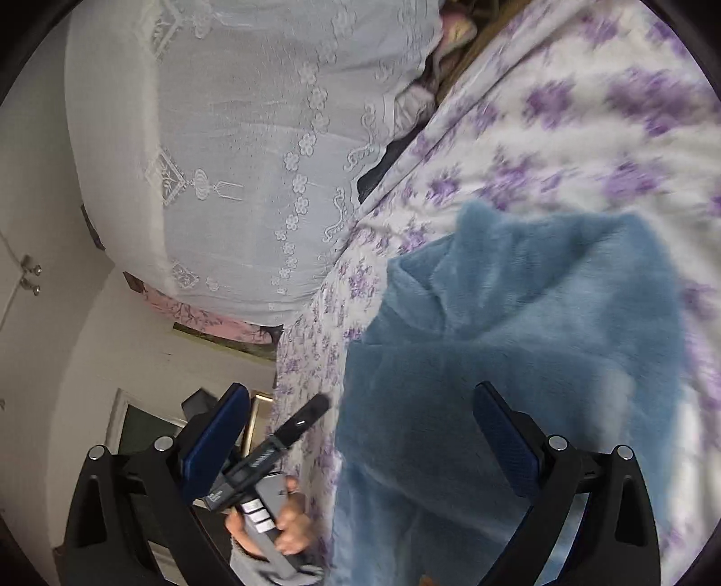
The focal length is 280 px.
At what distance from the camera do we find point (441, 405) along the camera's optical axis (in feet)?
0.557

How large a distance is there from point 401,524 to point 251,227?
75.6cm

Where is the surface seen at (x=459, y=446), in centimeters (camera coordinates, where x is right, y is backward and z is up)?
(5.7, -14.2, -8.2)

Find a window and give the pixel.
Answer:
(144, 428)

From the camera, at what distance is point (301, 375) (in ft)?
2.457

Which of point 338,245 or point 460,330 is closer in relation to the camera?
point 460,330

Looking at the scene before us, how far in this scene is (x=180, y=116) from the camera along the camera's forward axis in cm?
42.1

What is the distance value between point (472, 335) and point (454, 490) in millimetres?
109

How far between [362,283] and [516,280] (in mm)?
324

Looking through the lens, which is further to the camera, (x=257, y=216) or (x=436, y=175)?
(x=257, y=216)

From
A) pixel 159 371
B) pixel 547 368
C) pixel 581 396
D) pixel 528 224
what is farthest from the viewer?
pixel 159 371

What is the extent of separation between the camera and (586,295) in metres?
0.099

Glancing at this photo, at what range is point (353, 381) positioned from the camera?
33.4cm

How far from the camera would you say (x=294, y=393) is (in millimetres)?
780

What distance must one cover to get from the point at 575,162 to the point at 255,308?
1.112 meters

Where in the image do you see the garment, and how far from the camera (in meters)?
(518, 343), 0.133 meters

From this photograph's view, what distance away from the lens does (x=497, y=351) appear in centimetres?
13.9

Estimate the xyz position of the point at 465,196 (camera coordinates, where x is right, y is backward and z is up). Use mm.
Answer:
(101, -244, 109)

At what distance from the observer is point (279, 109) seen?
0.428 meters
